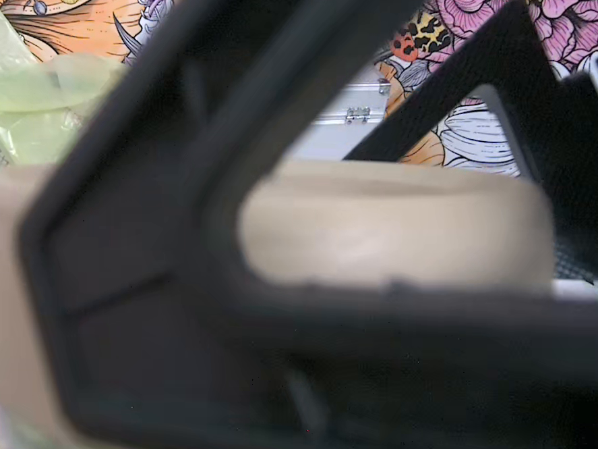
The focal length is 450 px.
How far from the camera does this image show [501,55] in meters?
0.12

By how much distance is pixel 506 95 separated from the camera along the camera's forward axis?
4.68 inches

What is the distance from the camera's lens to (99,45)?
573 mm

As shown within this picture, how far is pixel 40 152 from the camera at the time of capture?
0.841ft

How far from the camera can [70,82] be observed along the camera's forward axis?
238mm

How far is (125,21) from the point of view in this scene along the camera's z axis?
1.932 feet

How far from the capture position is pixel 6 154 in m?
0.26

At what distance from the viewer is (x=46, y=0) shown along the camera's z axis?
0.49 meters
